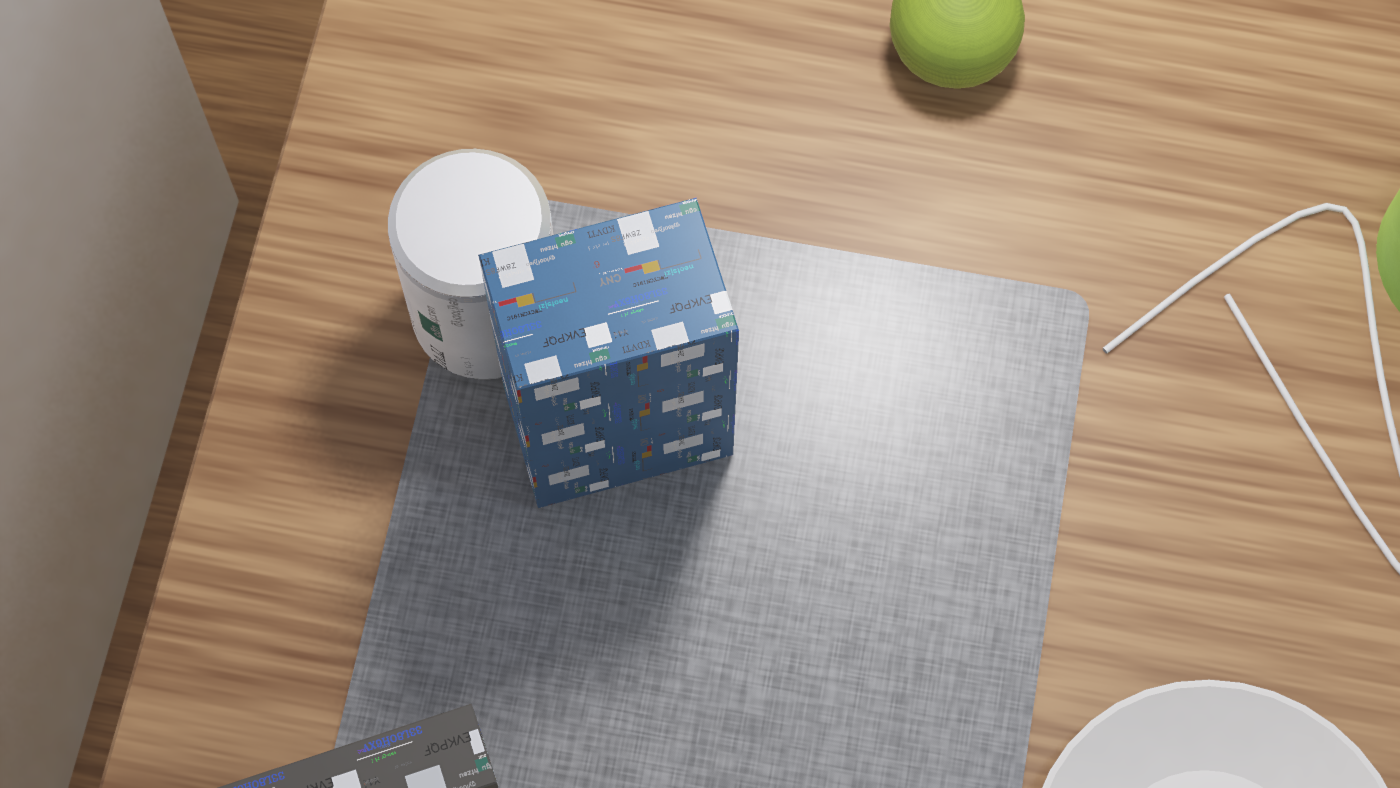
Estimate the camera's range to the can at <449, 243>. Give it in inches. Approximately 43.8 inches.
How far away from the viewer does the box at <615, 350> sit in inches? Approximately 41.1 inches.
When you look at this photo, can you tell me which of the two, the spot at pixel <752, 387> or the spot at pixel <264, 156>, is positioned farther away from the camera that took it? The spot at pixel <264, 156>.
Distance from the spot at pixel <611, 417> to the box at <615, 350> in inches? Approximately 2.5 inches.
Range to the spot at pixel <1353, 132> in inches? Approximately 49.6 inches.
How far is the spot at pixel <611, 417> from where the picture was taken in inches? Approximately 43.3 inches.
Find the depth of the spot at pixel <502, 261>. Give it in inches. Approximately 41.6 inches.
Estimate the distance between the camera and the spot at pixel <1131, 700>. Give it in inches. Approximately 44.4 inches.
